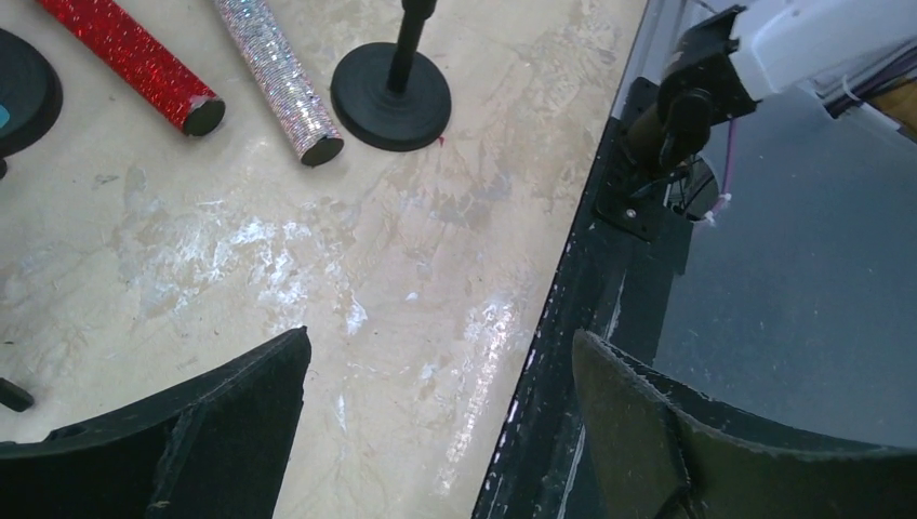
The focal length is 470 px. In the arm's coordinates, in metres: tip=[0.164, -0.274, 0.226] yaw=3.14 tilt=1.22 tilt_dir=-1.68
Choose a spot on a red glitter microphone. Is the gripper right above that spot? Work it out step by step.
Red glitter microphone: at (109, 26)
Spot straight below the gripper: (369, 396)
Error right in the image ≈ -0.212 m
Error up in the image ≈ 0.255 m
Image right, in the arm's axes = (cos(yaw), sin(yaw)) = (cos(3.14), sin(3.14)) = (-1.000, 0.002)
Image up, in the arm's axes = (-sin(yaw), cos(yaw)) = (-0.002, -1.000)
Move = error right × image right + error up × image up = -0.212 × (-1.000, 0.002) + 0.255 × (-0.002, -1.000) = (0.211, -0.255) m
Target = tip + move = (0.164, -0.274) + (0.211, -0.255) = (0.375, -0.529) m
Length of the move = √(0.211² + (-0.255)²) = 0.331 m
Lined up (within 0.02 m)? 0.331 ≥ 0.02, so no
